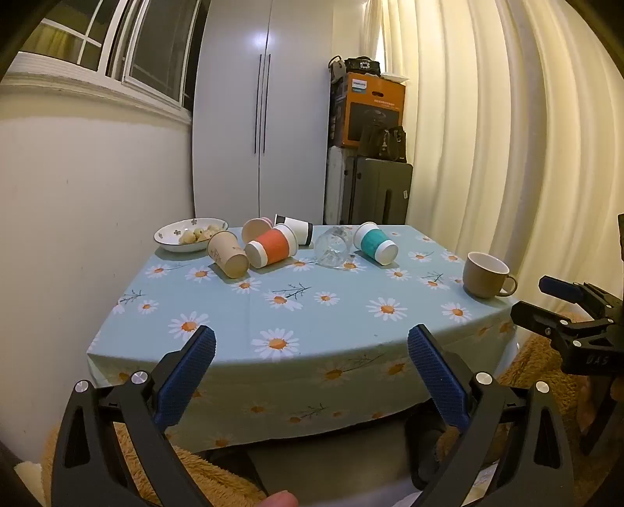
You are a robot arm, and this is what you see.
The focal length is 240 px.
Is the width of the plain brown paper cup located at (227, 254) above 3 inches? nope
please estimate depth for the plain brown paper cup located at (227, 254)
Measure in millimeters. 420 millimeters
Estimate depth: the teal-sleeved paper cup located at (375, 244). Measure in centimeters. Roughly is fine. 51 centimeters
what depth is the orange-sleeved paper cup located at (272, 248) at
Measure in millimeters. 466 millimeters
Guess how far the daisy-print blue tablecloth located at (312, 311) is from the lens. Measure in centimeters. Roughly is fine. 37 centimeters
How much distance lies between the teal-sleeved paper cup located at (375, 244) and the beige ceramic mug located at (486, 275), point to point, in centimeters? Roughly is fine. 25 centimeters
